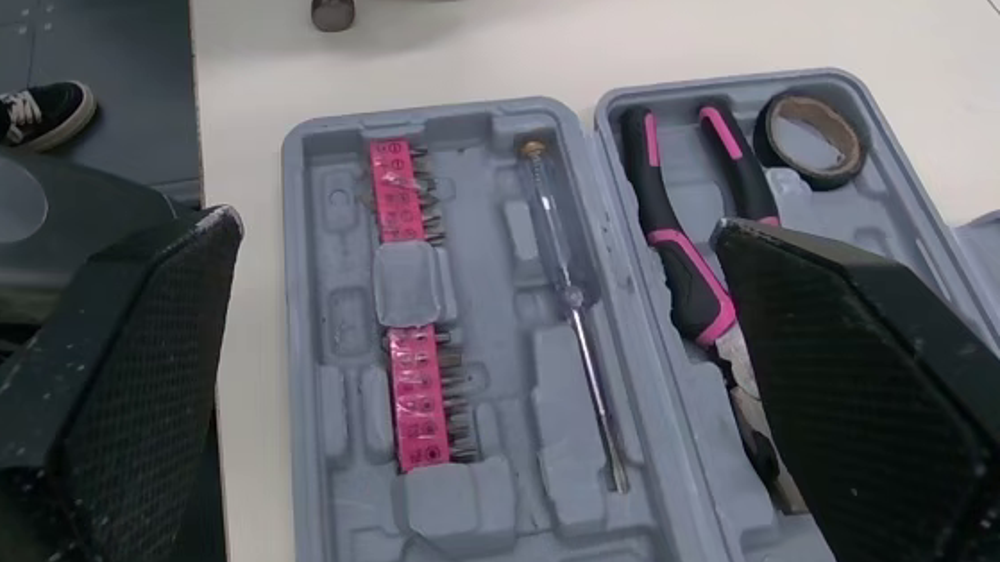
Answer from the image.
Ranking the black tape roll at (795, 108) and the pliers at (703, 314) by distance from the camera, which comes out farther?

black tape roll

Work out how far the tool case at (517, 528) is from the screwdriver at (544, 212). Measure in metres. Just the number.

0.114

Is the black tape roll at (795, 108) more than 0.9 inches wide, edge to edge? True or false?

True

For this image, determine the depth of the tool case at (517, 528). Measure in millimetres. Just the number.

218

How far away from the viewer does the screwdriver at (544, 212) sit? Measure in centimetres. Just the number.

27.5

